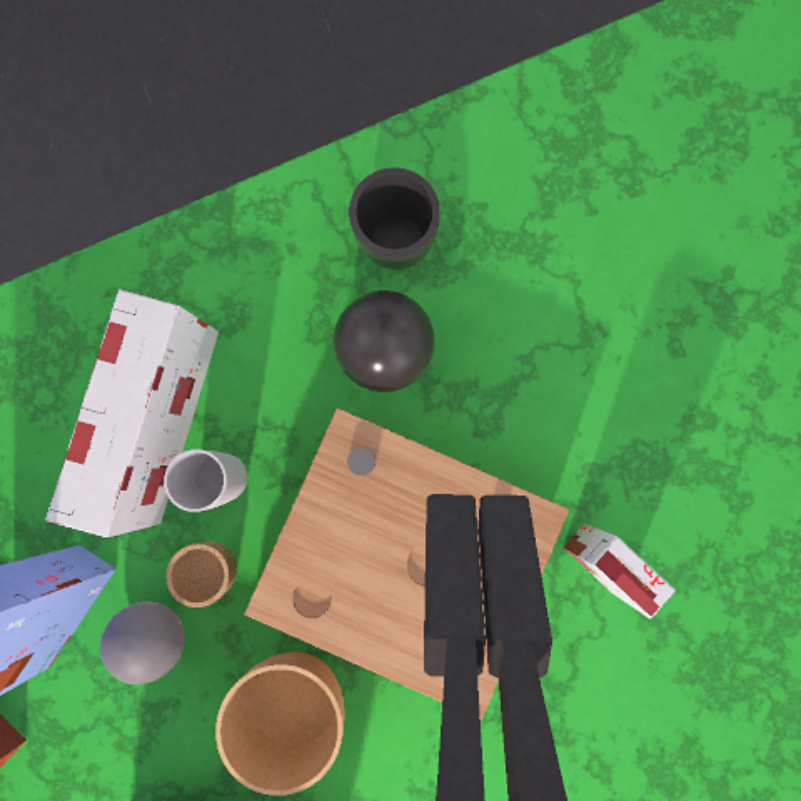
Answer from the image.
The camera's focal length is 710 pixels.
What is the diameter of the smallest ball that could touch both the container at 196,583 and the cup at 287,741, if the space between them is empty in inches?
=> 1.6
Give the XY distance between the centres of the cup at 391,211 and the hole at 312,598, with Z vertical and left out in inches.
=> 8.2
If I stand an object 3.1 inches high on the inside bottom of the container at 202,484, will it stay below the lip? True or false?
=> False.
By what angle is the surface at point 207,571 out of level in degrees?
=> 0
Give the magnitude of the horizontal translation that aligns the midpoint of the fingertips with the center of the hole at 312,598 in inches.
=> 3.5
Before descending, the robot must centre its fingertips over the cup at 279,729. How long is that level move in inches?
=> 5.9
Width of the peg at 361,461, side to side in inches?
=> 0.6
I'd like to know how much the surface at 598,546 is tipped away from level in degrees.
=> 89
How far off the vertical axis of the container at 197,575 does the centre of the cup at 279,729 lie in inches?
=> 3.5
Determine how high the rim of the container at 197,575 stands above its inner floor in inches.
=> 0.6
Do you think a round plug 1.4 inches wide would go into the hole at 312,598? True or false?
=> False.
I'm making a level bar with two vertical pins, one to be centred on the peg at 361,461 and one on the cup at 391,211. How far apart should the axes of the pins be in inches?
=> 5.2
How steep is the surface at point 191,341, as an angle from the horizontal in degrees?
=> 90
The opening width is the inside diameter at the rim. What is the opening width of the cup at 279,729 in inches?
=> 2.3
